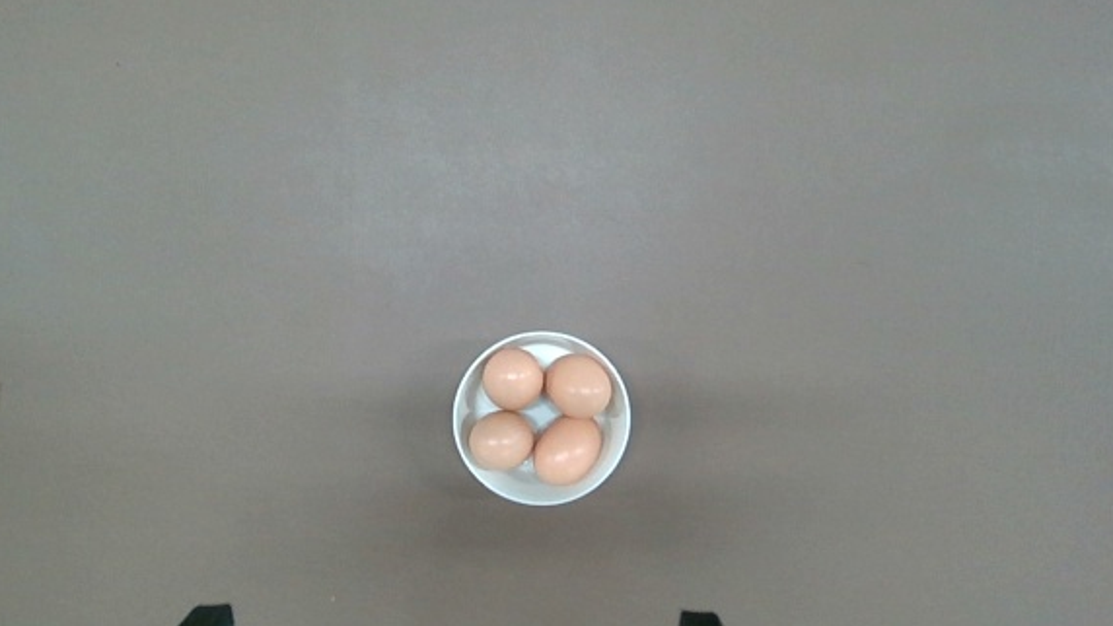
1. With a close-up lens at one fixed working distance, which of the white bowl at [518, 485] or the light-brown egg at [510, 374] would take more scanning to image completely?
The white bowl
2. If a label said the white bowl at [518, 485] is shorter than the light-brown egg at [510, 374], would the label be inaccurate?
Yes
